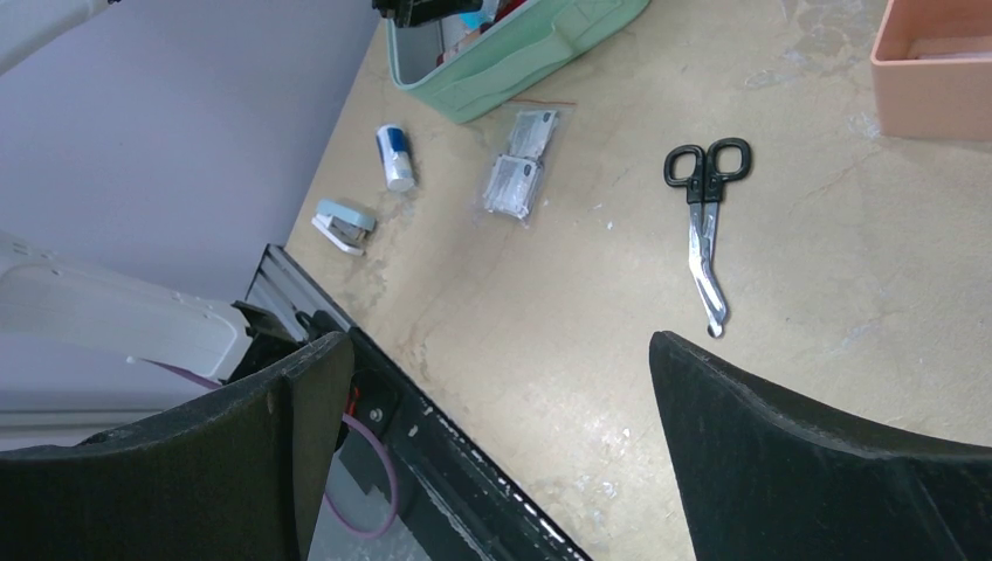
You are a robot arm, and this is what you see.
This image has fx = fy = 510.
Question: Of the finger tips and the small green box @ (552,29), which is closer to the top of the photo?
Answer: The small green box @ (552,29).

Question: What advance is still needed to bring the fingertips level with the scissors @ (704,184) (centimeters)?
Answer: Roughly 21.3 centimeters.

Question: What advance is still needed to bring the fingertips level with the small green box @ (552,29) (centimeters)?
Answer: Roughly 35.3 centimeters.

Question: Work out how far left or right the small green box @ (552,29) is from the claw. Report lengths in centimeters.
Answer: Right 4.1 centimeters.

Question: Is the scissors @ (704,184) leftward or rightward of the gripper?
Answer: Right.

